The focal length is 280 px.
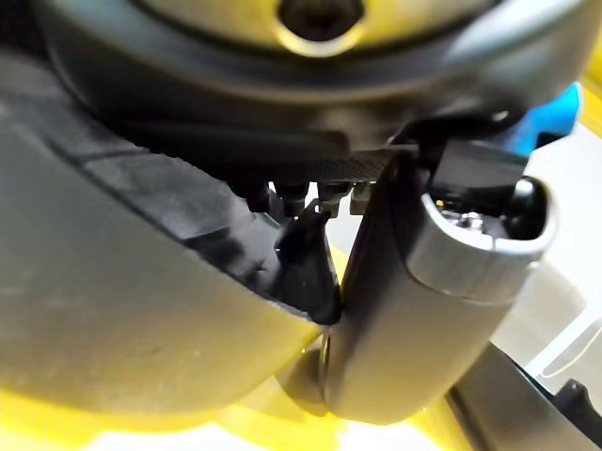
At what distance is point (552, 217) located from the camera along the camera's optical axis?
0.168ft

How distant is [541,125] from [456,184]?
1.8 cm

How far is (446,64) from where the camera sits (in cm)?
4.3

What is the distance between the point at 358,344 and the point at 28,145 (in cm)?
7.3

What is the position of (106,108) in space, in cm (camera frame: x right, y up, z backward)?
(-3.8, 2.4, -5.2)

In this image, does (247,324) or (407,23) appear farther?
(247,324)

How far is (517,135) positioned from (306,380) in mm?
94

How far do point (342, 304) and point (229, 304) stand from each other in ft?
0.105

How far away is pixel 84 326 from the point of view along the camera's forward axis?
55 mm

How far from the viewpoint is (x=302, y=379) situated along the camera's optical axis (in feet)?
0.332

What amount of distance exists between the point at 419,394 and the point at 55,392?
8.7cm

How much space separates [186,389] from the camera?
7.2 centimetres

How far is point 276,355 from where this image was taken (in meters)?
0.076

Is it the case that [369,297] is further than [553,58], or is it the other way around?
[369,297]

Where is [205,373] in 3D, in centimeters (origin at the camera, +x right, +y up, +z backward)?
(-2.7, -3.4, -7.1)

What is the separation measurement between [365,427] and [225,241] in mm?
84

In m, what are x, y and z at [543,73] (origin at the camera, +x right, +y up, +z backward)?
(0.036, 0.026, -0.045)

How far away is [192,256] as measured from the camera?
0.175ft

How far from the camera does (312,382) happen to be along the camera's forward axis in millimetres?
101

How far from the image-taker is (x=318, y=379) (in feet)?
0.321

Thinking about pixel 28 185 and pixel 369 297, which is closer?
pixel 28 185
